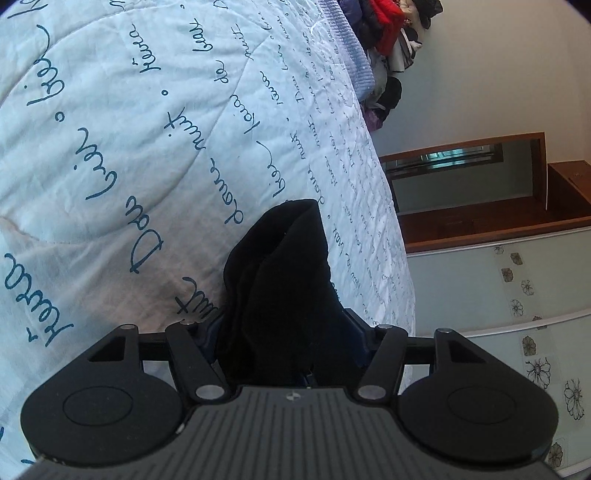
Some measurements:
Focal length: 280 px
(1) Camera-to-spot at (75, 149) range?
Solution: Maybe 94 mm.
(2) Is distance camera to the spot at (195, 230) smaller than 300 mm? Answer yes or no.
Solution: Yes.
(3) Tell me if the spot at (483, 121) is farther away than the spot at (151, 115). Answer yes or no.
Solution: Yes.
(4) Estimate the camera's range to the spot at (490, 155).
Solution: Approximately 3208 mm.
